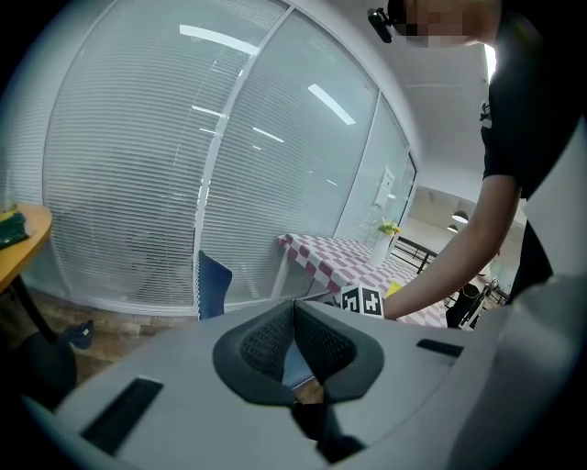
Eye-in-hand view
Question: Which sits further from the lens, the spot at pixel (203, 229) or the spot at pixel (293, 208)?
Answer: The spot at pixel (293, 208)

Question: How far from the spot at pixel (255, 277) is the spot at pixel (203, 229)? A rough figure will do.
Answer: Around 22 in

Question: Depth of the spot at pixel (296, 225) from the viewer? A rough figure will do.
Answer: Around 43 in

Question: depth from camera for the spot at pixel (315, 240)
A rough figure will do.
Answer: Around 43 in

Question: Where along the depth axis is the spot at pixel (255, 277), counting from the camera? A rough figure will do.
Answer: Around 41 in

Question: Need depth of the spot at pixel (285, 250) from the camera. A rough figure will do.
Answer: Around 40 in

Question: How far away from the viewer does the spot at pixel (187, 314) sit? A rough figure will do.
Answer: Around 32 in

